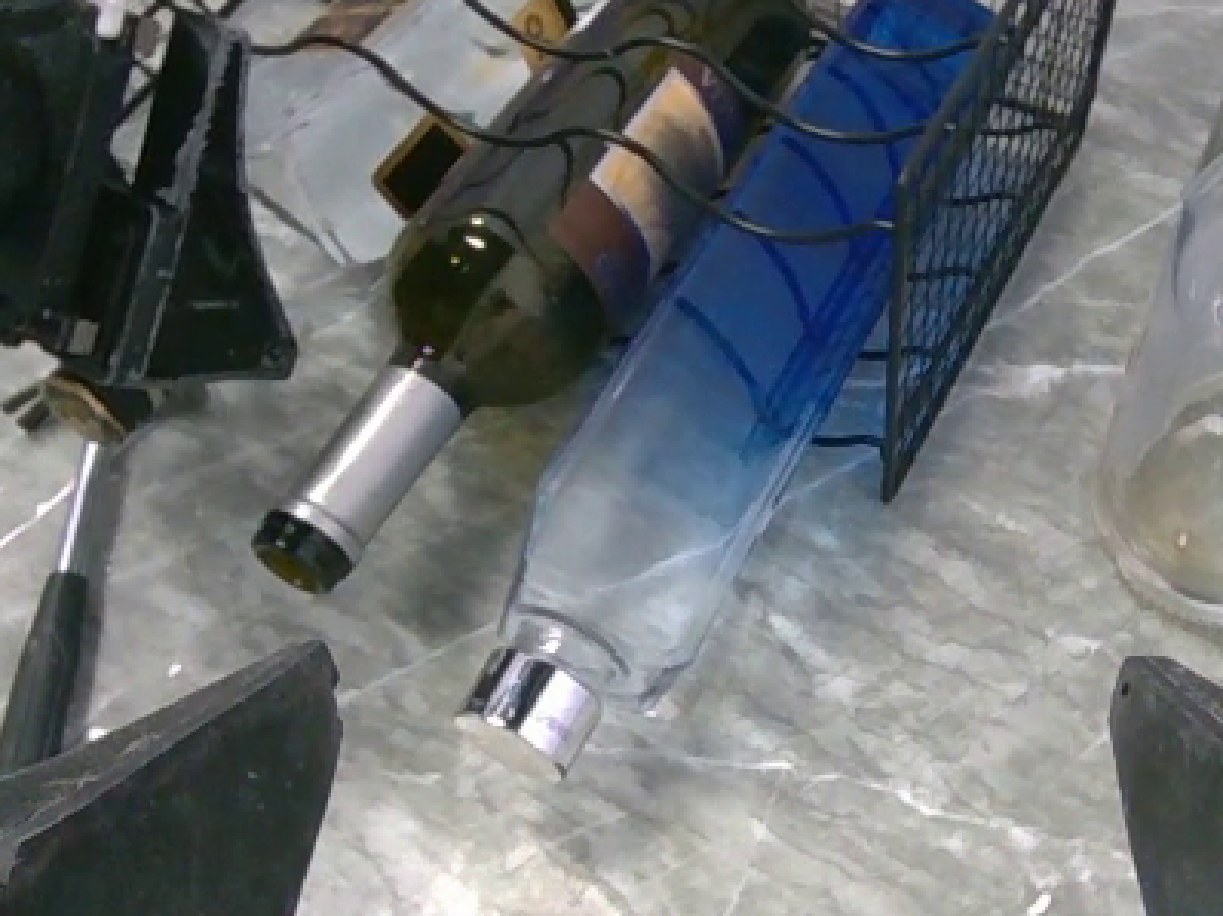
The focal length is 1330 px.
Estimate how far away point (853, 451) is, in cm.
46.0
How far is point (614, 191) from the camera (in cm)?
42.3
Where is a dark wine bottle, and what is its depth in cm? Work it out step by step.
Location: (541, 240)
Edge pixels: (440, 181), (610, 336)
Apparent size = √((610 - 440)² + (336 - 181)²) = 230 px
Real size ≈ 7.4 cm
Depth = focal length × real size / apparent size = 1330 × 7.4 / 230 = 42.8 cm
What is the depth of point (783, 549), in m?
0.442
